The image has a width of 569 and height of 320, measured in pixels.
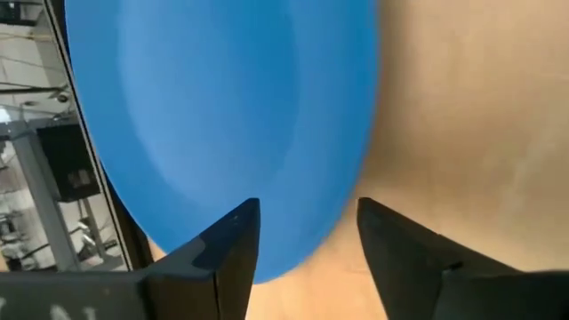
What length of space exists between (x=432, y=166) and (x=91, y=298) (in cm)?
10.4

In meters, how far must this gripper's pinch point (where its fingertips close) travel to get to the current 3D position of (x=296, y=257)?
0.037

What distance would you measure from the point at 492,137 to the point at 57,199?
2603 millimetres

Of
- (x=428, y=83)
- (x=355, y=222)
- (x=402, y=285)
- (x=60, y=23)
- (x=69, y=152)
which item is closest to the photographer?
(x=402, y=285)

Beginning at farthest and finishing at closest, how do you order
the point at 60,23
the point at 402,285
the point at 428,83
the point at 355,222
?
the point at 60,23 → the point at 355,222 → the point at 428,83 → the point at 402,285

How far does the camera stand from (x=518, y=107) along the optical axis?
0.085m

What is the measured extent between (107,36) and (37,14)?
292.3cm

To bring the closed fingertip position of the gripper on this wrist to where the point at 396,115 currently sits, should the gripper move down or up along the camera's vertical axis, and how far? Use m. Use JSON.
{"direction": "up", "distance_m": 0.037}

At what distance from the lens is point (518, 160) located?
0.088 m

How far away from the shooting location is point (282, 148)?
139 millimetres

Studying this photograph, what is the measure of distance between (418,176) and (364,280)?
59 millimetres

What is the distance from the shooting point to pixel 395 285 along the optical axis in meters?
0.080

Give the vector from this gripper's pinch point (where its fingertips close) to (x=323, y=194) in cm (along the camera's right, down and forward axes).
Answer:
(0.5, -0.6, 1.3)

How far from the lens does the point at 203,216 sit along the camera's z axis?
194mm

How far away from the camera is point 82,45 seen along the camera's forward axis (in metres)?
0.208

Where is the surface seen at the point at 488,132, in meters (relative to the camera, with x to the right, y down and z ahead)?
(0.064, -0.010, 0.091)

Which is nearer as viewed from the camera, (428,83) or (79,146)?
(428,83)

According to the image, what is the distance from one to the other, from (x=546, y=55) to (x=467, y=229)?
0.194 feet

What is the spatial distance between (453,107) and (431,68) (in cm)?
1.5

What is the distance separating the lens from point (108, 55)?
209 millimetres

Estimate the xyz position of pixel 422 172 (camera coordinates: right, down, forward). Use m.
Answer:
(0.050, 0.004, 0.107)

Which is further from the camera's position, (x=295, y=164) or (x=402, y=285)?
(x=295, y=164)

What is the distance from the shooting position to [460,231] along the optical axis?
10.4 cm

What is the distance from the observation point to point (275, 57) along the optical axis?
0.129 meters

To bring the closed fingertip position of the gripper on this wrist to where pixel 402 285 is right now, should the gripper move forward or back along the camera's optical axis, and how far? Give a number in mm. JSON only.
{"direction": "back", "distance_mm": 34}

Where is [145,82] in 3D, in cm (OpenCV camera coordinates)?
(-9.9, -5.6, 20.0)

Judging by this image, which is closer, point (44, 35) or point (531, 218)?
point (531, 218)
